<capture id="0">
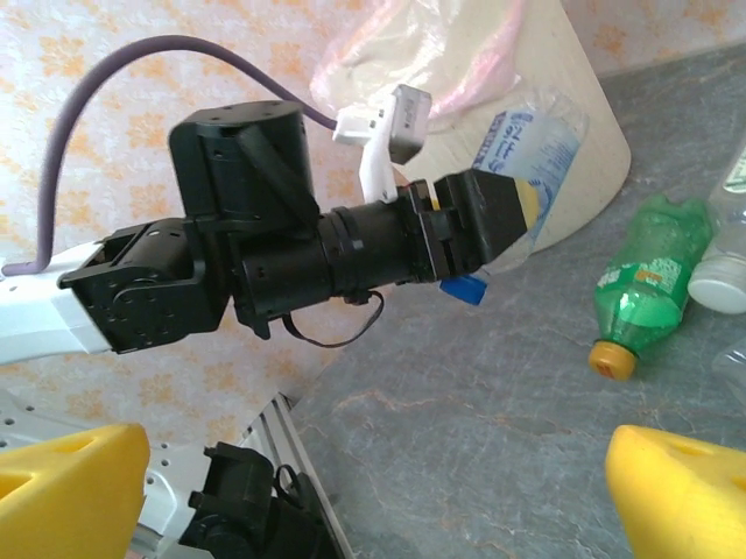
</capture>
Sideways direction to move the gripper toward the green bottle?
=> Right
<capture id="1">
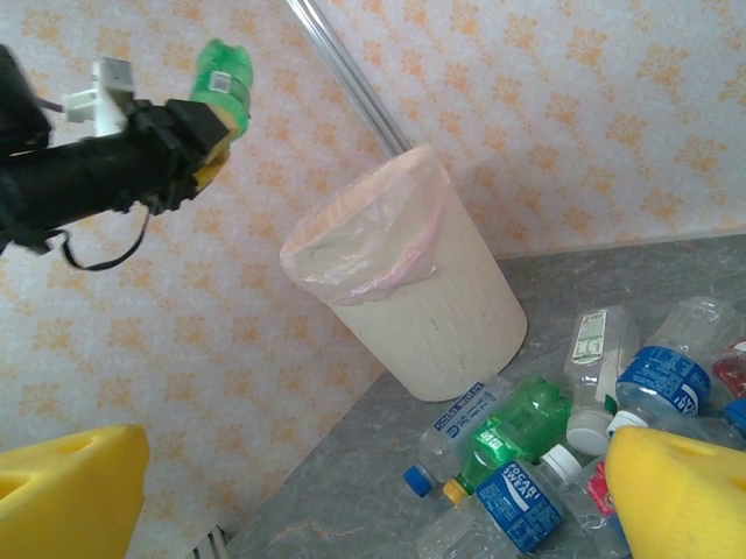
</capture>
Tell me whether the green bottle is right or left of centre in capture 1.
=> Right
